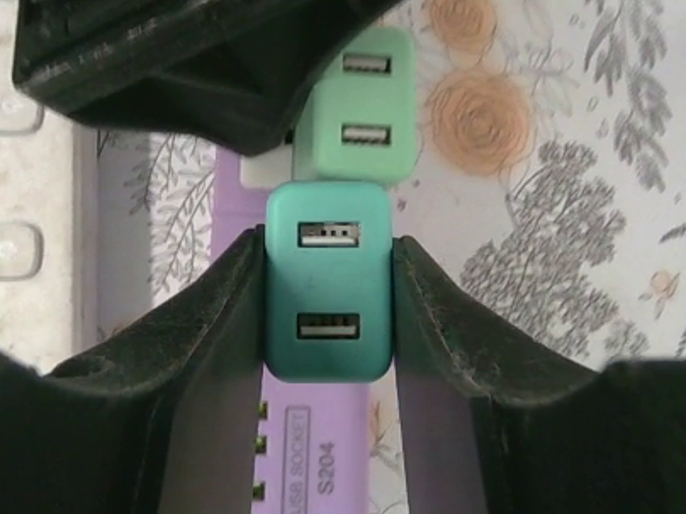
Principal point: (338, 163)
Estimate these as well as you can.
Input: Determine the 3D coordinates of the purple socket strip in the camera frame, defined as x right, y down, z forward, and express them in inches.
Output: (-0.3, 3.4, 7.5)
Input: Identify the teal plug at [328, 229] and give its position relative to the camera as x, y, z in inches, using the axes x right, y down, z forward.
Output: (-0.1, 0.5, 5.2)
